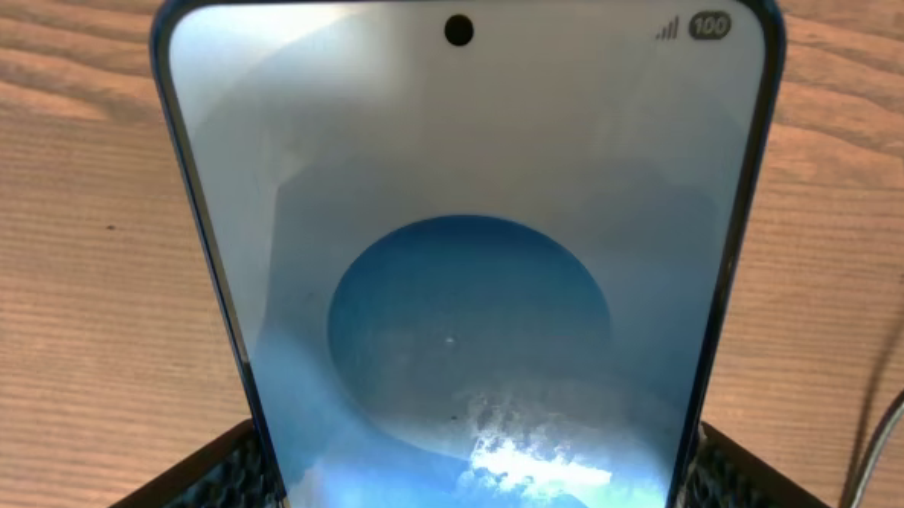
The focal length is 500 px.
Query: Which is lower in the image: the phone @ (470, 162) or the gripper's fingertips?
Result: the gripper's fingertips
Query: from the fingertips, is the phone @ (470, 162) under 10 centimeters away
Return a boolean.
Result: true
